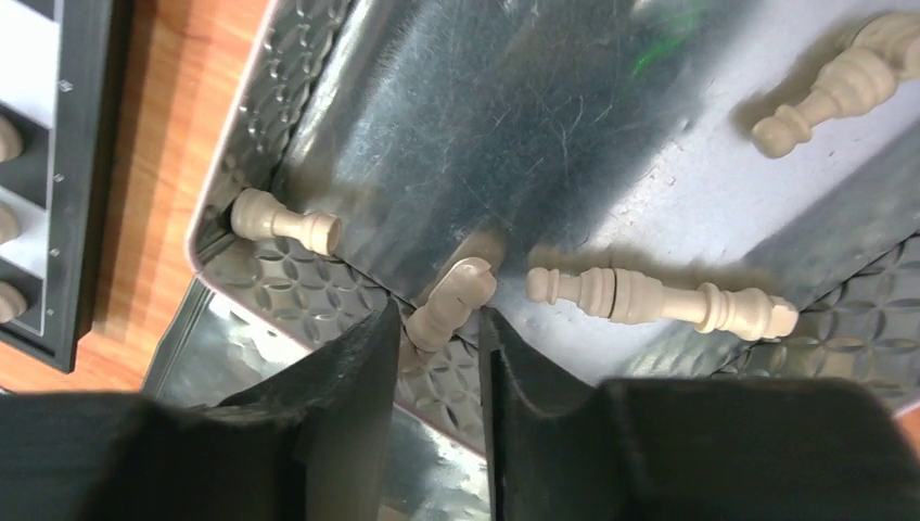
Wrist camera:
Prompt: Would a 4 inches advance of the TCP along its approach vector fall short of the chessboard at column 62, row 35?
[A] Yes
[B] No
Response: B

Prompt: lateral offset of the chessboard from the gripper fingers?
[A] 4.3 inches to the left
[B] 4.3 inches to the right
Response: A

